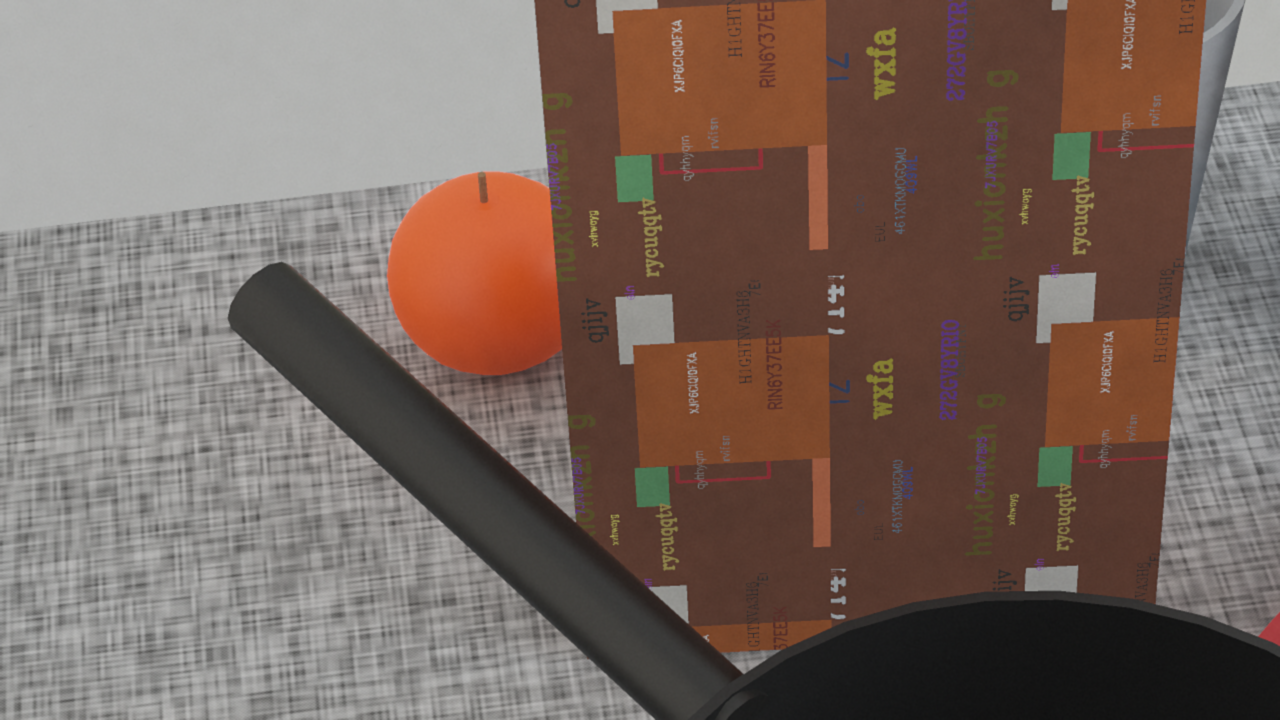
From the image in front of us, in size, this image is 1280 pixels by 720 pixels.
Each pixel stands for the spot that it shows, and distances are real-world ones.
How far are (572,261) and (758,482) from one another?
0.093 m

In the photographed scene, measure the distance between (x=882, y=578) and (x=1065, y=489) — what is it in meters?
0.058

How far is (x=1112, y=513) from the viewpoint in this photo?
0.936m

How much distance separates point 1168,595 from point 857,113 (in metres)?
0.211

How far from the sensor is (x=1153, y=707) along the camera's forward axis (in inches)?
33.05

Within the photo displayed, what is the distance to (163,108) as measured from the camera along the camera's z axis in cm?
227.4

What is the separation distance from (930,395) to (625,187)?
107 millimetres

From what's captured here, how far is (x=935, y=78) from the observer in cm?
83.3

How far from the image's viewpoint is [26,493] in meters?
1.029

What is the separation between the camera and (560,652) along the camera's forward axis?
97.3 cm

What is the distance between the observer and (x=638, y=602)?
0.822 meters

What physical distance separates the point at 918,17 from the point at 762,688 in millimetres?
162

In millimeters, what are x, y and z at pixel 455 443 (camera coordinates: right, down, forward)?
(-45, 20, 847)

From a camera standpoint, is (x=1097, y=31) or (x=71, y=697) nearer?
(x=1097, y=31)

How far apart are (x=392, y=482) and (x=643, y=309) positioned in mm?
169

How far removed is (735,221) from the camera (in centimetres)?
86.2

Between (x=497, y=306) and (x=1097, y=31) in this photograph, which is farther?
(x=497, y=306)

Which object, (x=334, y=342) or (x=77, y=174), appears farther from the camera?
(x=77, y=174)

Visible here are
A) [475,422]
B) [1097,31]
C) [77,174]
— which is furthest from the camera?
[77,174]

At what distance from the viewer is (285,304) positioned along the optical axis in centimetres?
87.0

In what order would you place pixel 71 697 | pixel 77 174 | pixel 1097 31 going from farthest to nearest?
pixel 77 174
pixel 71 697
pixel 1097 31

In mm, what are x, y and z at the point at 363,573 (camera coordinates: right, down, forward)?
(-79, 61, 999)

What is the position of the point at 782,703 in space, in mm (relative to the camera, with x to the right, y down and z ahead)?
(34, 81, 822)
